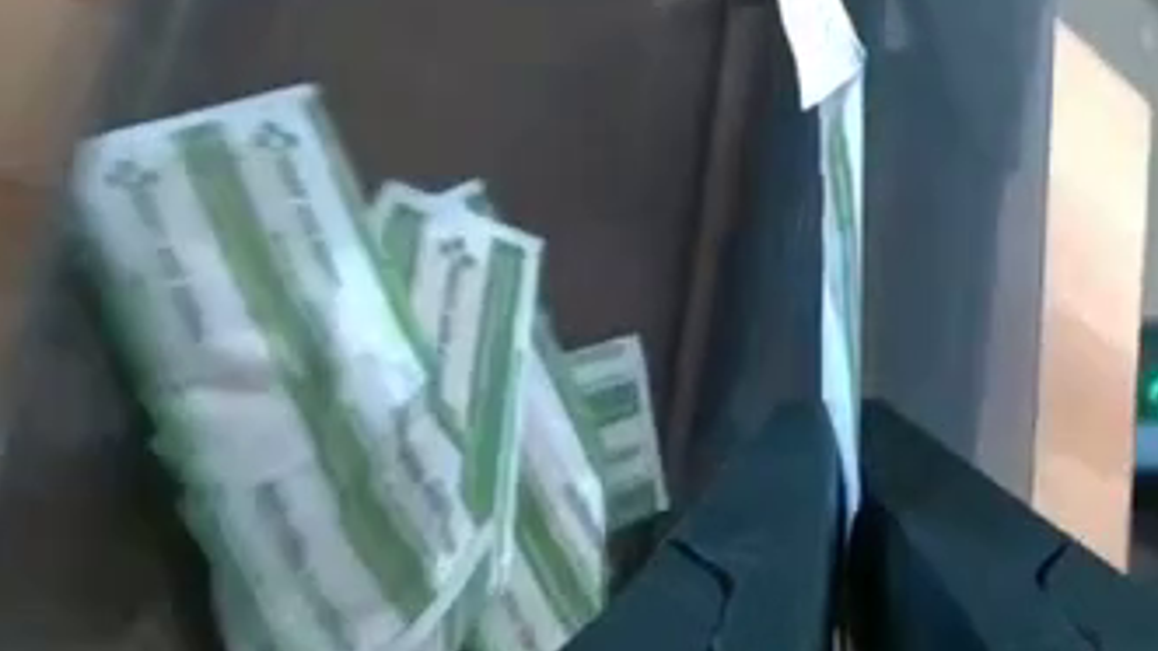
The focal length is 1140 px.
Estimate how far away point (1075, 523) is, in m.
0.335
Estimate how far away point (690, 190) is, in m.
0.240
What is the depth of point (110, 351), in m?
0.159
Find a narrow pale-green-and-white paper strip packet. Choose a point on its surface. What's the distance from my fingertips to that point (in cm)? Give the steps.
Where the fingertips would meet: at (850, 441), depth ~ 10.9 cm
Narrow pale-green-and-white paper strip packet: at (278, 351), depth ~ 16.3 cm
Ahead = object depth - fingertip depth = 16.3 - 10.9 = 5.4 cm
Right of the fingertips ~ -7.7 cm
Down from the fingertips ~ -0.4 cm
Total distance = sqrt(ahead**2 + right**2 + down**2) = sqrt(5.4**2 + (-7.7)**2 + (-0.4)**2) = 9.4 cm
